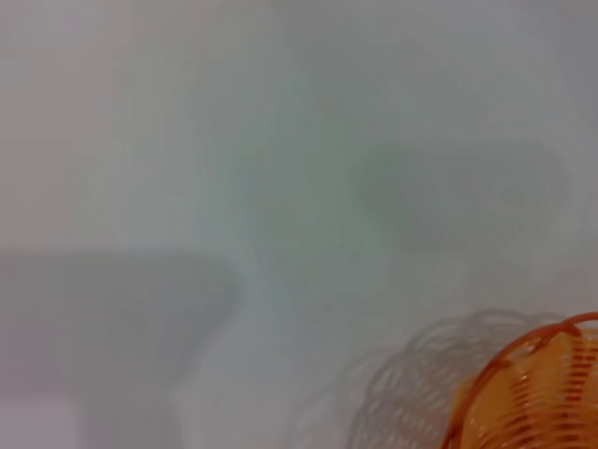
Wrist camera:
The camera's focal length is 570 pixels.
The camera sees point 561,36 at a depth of 35.2 centimetres.
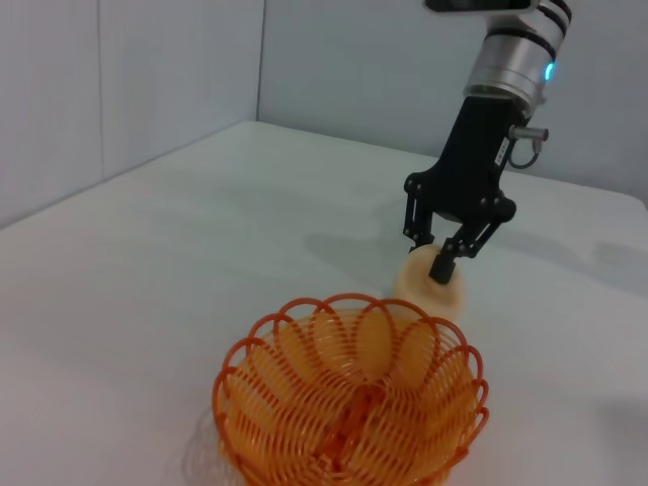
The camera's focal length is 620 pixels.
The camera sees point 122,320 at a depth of 45.5 centimetres.
